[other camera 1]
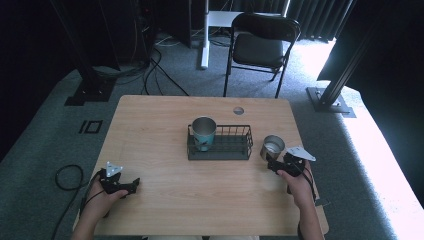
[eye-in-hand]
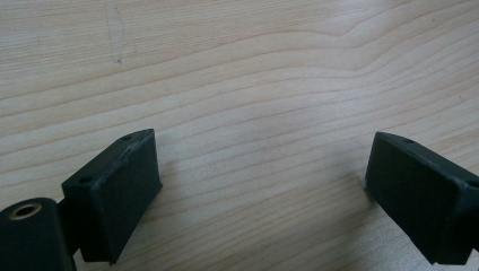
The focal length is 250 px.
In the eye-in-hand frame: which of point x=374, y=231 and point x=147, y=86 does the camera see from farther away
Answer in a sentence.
My answer is point x=147, y=86.
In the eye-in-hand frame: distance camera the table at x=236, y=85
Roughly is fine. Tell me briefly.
Around 12 centimetres.
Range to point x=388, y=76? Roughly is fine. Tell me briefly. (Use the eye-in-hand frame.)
12 centimetres.
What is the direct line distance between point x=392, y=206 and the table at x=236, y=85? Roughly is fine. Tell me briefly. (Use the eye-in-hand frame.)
About 8 centimetres apart.
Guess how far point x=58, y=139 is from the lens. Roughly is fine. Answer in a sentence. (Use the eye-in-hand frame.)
It's about 11 centimetres away.
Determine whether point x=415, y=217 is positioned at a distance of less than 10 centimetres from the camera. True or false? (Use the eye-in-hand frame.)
true
